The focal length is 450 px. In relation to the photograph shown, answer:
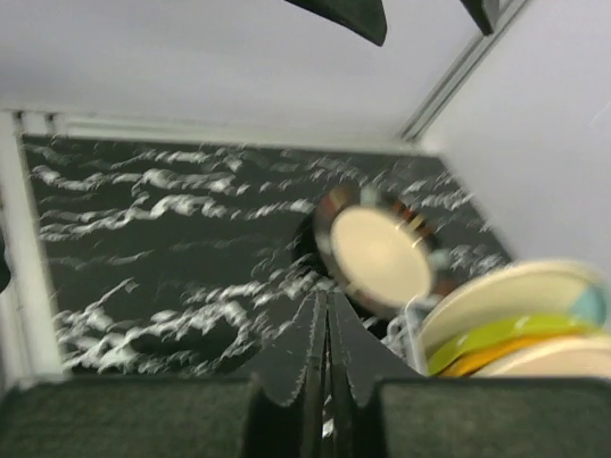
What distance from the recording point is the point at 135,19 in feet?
1.70

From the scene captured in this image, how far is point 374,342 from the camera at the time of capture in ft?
0.32

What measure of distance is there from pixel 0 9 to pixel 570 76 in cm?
74.3

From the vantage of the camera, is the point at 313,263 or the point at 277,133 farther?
the point at 277,133

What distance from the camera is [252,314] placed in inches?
17.91

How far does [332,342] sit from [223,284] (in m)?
0.38

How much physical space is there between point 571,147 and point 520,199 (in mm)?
118

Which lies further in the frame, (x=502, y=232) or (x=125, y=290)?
(x=502, y=232)

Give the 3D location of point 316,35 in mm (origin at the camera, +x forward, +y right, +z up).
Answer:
(633, 17, 271)

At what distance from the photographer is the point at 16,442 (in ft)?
0.10

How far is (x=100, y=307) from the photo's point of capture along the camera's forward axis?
392mm

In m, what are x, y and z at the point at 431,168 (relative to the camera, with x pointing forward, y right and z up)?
(0.830, 0.238, 0.113)

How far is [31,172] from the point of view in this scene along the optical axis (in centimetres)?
44.7

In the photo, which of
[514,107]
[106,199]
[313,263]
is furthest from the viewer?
[514,107]

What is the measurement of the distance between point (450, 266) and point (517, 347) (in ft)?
0.94

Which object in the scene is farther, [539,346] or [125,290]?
[125,290]

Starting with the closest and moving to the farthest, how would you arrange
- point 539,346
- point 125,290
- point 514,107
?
point 539,346
point 125,290
point 514,107

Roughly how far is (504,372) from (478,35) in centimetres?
63.3

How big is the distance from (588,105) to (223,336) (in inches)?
24.78

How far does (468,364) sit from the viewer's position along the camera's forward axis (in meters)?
0.36

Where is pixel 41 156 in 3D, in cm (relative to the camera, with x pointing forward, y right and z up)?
(46.4, -26.6, 7.3)

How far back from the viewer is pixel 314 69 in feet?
2.24

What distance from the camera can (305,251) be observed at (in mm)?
544
